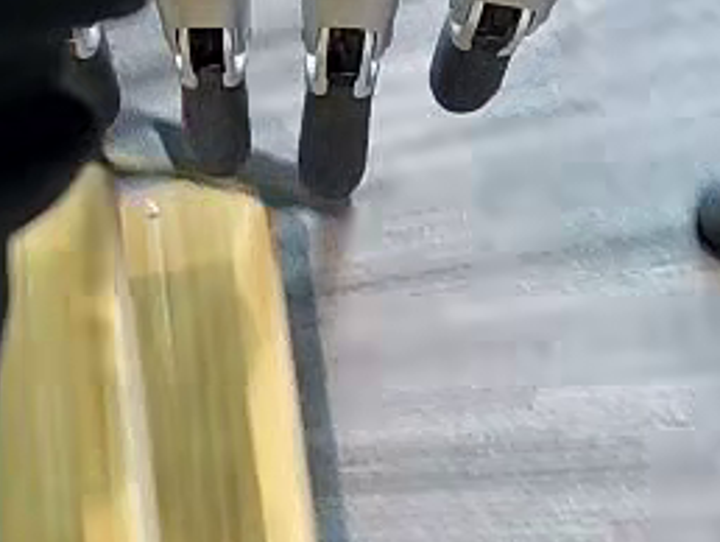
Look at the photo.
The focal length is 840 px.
Could you estimate how far the point at column 48, row 205 is from the camera? Use a full sentence.
The point at column 48, row 205 appears at a camera distance of 5.9 cm.

Between the point at column 177, row 392 and the point at column 300, row 275, how much farther out is the latter? Use a full sentence.
In this image, the point at column 300, row 275 is behind the point at column 177, row 392 by roughly 10.2 cm.

How long would a straight line from the point at column 269, row 462 to the point at column 177, row 392 be? Use a full sentence.
The vector from the point at column 269, row 462 to the point at column 177, row 392 has a length of 7.8 cm.

Estimate the distance from the camera to the point at column 168, row 328. Use a full sentence.
The camera is separated from the point at column 168, row 328 by 57.7 cm.

What distance separates the point at column 269, row 462 from the camera? Use a full sentence.
The camera is separated from the point at column 269, row 462 by 57.0 cm.

Looking at this photo, what's the depth of the point at column 646, row 180? Use a full sentence.
The scene depth at the point at column 646, row 180 is 58.4 cm.

